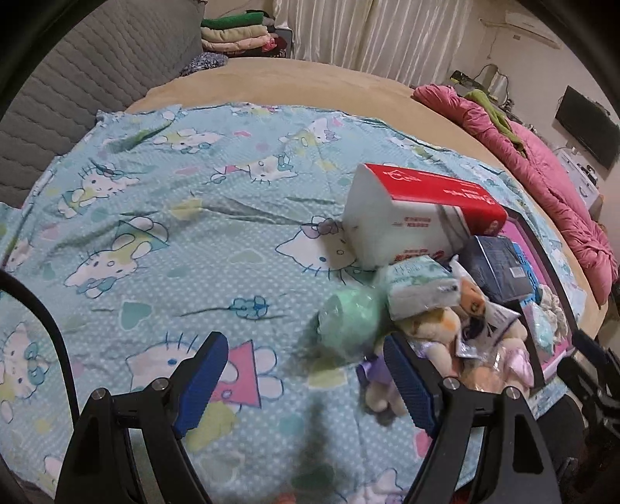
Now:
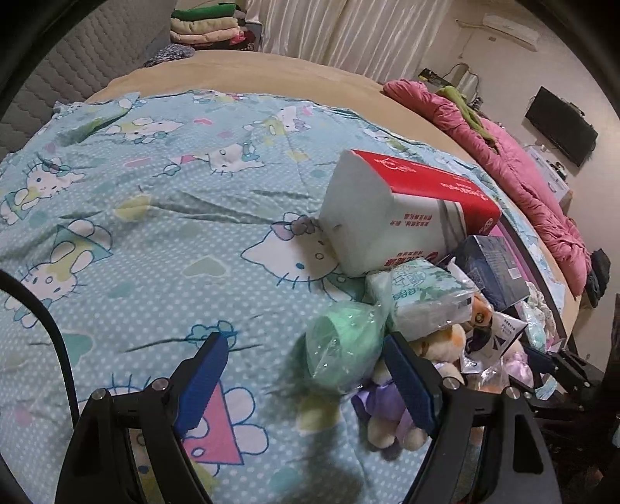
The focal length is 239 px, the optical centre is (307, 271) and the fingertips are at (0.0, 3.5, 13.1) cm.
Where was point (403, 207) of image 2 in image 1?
[403, 212]
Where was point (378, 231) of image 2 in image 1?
[384, 231]
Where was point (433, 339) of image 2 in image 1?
[424, 319]
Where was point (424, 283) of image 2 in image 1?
[417, 273]
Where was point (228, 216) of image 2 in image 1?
[265, 218]
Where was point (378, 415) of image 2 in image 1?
[375, 380]
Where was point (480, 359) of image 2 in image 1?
[475, 346]
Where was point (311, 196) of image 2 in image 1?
[336, 202]
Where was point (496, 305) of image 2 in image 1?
[492, 298]
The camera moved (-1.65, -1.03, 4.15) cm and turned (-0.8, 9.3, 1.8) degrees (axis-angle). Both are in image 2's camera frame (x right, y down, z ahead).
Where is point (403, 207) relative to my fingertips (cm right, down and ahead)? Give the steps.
Same point in image 1: (403, 212)
Lens distortion: small
Without the rotation = (403, 212) rotated by (0.8, -9.3, -1.8) degrees = (359, 209)
Disparity in x = 359 − 403 = -44 px
Pixels from centre = 359 − 307 = 52 px
Depth = (focal length × move right − pixels from centre × move ahead) / disparity = (239 × (-1.65) − 52 × 4.15) / (-44) = (-394.35 − 215.8) / (-44) = -610.15 / (-44) = 13.9 cm
Right of the camera ≈ 6.1 cm
Down from the camera ≈ -4.0 cm
Offset = (right, down, depth) − fingertips = (6.1, -4.0, 13.9) − (0.0, 3.5, 13.1) = (6.1, -7.5, 0.8) cm
Between the fingers? no
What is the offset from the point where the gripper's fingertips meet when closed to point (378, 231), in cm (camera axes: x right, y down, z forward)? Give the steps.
Same point in image 1: (384, 231)
Lens distortion: small
Without the rotation = (384, 231) rotated by (0.8, -9.3, -1.8) degrees = (342, 227)
Disparity in x = 342 − 378 = -36 px
Pixels from centre = 342 − 307 = 35 px
Depth = (focal length × move right − pixels from centre × move ahead) / disparity = (239 × (-1.65) − 35 × 4.15) / (-36) = (-394.35 − 145.25) / (-36) = -539.6 / (-36) = 15.0 cm
Right of the camera ≈ 4.6 cm
Down from the camera ≈ -2.6 cm
Offset = (right, down, depth) − fingertips = (4.6, -2.6, 15.0) − (0.0, 3.5, 13.1) = (4.6, -6.1, 1.9) cm
Between the fingers? no
